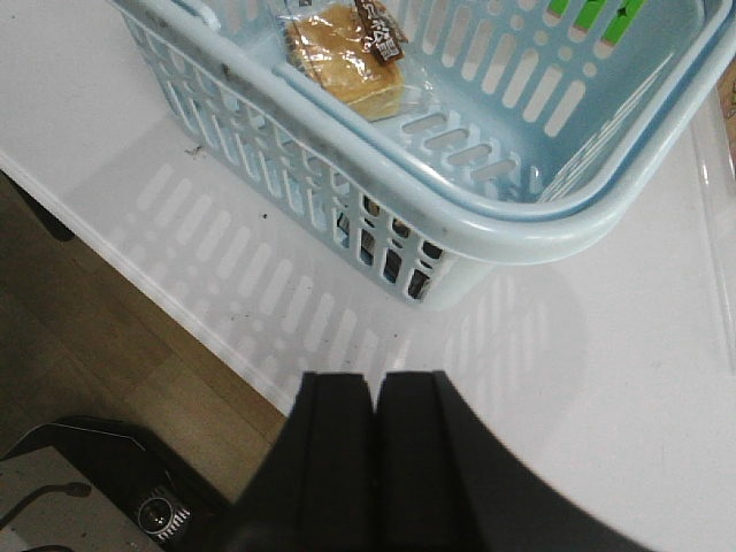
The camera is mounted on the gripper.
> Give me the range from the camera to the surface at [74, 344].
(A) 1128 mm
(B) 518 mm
(A)
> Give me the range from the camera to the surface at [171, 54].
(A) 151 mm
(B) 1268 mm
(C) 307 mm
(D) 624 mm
(C)
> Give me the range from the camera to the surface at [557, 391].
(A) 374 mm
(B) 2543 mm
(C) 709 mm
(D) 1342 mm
(A)
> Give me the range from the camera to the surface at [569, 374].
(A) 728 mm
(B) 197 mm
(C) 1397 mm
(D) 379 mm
(D)
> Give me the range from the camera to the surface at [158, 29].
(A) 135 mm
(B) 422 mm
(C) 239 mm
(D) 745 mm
(C)
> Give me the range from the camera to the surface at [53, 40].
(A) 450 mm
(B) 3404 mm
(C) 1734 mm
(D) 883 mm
(A)
